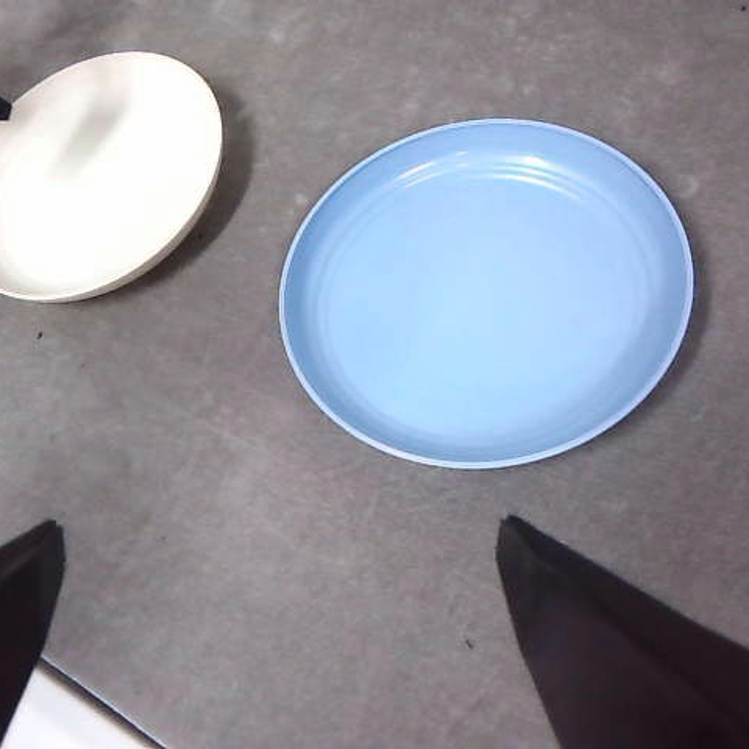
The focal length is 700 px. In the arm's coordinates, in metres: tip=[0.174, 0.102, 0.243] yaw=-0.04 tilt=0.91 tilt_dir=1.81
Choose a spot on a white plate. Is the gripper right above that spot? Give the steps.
White plate: pixel (89, 173)
Where the gripper would land: (448, 670)
Offset right in the picture: about -0.213 m
Offset up in the picture: about 0.324 m
Picture right, in the arm's axes = (cos(yaw), sin(yaw)) = (cos(-0.04), sin(-0.04)) = (0.999, -0.040)
Picture up, in the arm's axes = (-sin(yaw), cos(yaw)) = (0.040, 0.999)
Move = offset right * picture right + offset up * picture up = -0.213 * (0.999, -0.040) + 0.324 * (0.040, 0.999) = (-0.200, 0.332) m
Target = tip + move = (0.174, 0.102) + (-0.200, 0.332) = (-0.026, 0.434) m
Distance to move = sqrt((-0.200)^2 + 0.332^2) = 0.388 m
Lined up (within 0.02 m)? 0.388 >= 0.02, so no
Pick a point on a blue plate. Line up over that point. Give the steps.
Blue plate: pixel (487, 287)
Where the gripper would land: (448, 670)
Offset right in the picture: about 0.041 m
Offset up in the picture: about 0.185 m
Picture right, in the arm's axes = (cos(yaw), sin(yaw)) = (cos(-0.04), sin(-0.04)) = (0.999, -0.040)
Picture up, in the arm's axes = (-sin(yaw), cos(yaw)) = (0.040, 0.999)
Move = offset right * picture right + offset up * picture up = 0.041 * (0.999, -0.040) + 0.185 * (0.040, 0.999) = (0.048, 0.183) m
Target = tip + move = (0.174, 0.102) + (0.048, 0.183) = (0.222, 0.285) m
Distance to move = sqrt(0.048^2 + 0.183^2) = 0.189 m
Lined up before the move (within 0.02 m)? 0.189 >= 0.02, so no
